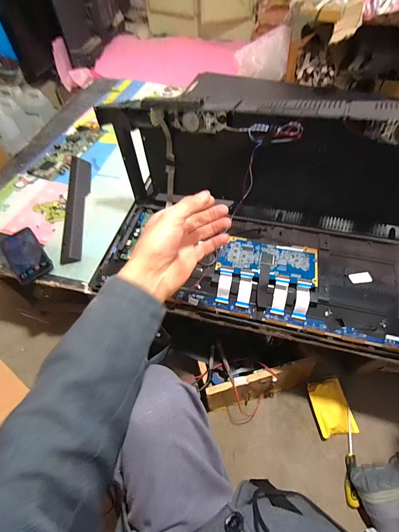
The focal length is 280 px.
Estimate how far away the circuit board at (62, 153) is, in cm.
90.8
